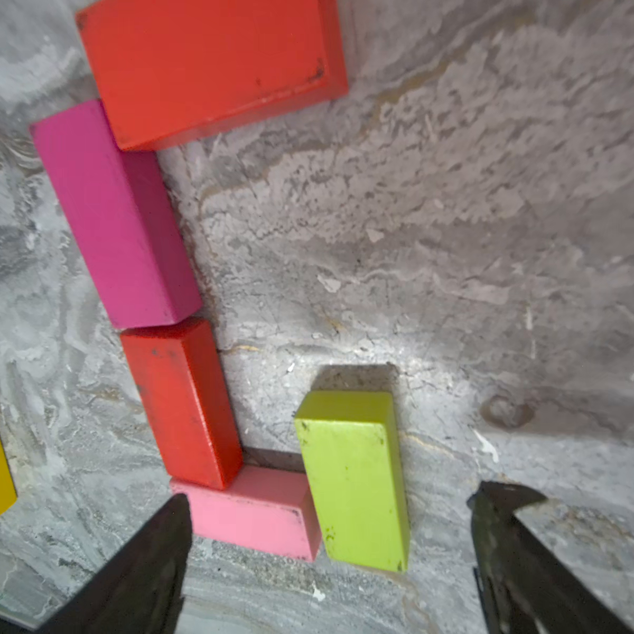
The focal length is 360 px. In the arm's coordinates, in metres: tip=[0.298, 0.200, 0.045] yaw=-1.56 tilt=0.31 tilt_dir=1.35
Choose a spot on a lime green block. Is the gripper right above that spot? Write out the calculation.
Lime green block: pixel (352, 478)
Where the gripper would land: (353, 466)
Offset right in the image ≈ -0.001 m
Offset up in the image ≈ -0.005 m
Image right, in the arm's axes = (cos(yaw), sin(yaw)) = (cos(-1.56), sin(-1.56)) = (0.011, -1.000)
Image up, in the arm's axes = (-sin(yaw), cos(yaw)) = (1.000, 0.011)
Move = offset right · image right + offset up · image up = -0.001 · (0.011, -1.000) + (-0.005) · (1.000, 0.011) = (-0.005, 0.001) m
Target = tip + move = (0.298, 0.200) + (-0.005, 0.001) = (0.293, 0.201) m
Distance to move = √((-0.005)² + 0.001²) = 0.005 m
Lined up (within 0.02 m)? 0.005 < 0.02, so yes
